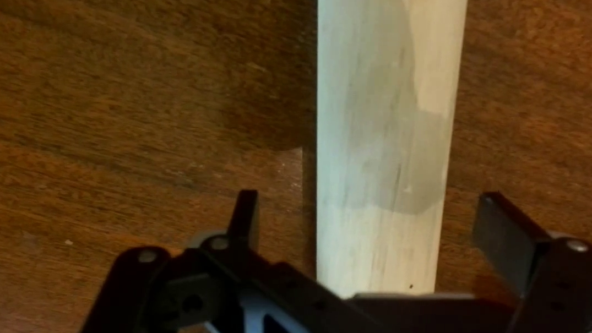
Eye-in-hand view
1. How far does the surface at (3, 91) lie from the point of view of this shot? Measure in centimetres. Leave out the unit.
19.4
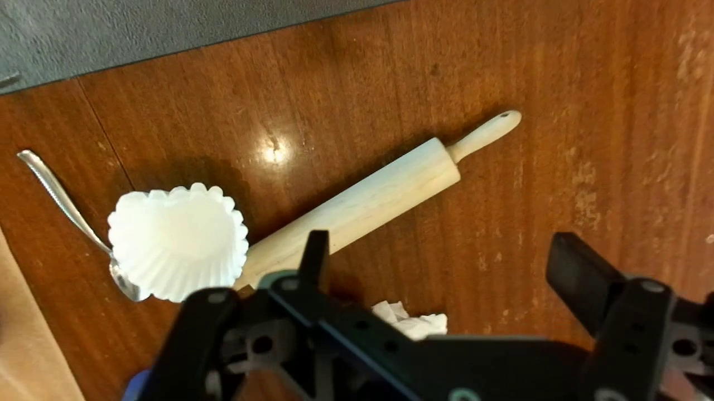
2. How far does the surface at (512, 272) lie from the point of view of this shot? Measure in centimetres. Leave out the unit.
58.7
